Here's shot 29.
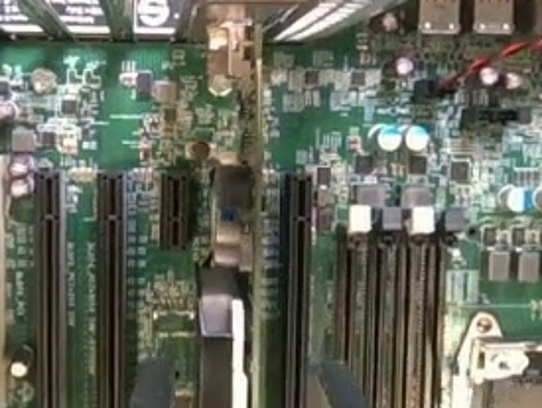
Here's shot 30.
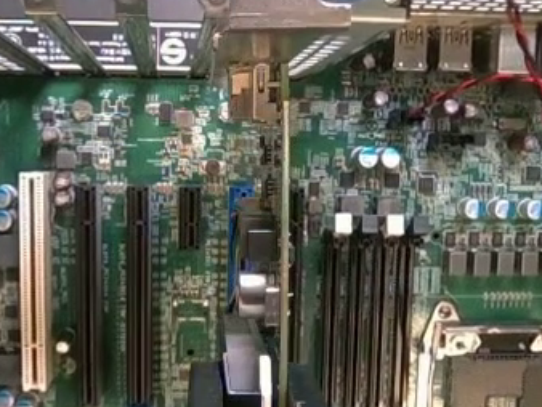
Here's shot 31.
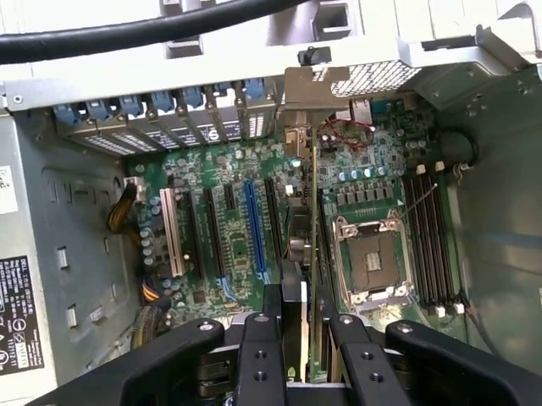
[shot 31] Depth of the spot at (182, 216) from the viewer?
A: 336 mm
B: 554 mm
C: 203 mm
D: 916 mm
A
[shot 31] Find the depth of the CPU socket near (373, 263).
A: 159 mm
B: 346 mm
B
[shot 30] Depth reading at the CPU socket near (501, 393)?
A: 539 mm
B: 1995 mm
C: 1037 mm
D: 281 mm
D
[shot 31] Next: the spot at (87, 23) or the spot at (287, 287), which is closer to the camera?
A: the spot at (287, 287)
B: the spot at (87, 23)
A
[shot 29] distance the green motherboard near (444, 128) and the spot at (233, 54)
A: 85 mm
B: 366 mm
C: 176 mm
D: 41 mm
A
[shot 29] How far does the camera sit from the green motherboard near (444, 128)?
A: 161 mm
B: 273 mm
B
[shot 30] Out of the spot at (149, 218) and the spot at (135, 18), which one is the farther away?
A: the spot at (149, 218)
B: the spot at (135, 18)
A
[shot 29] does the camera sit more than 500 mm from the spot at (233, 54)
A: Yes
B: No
B
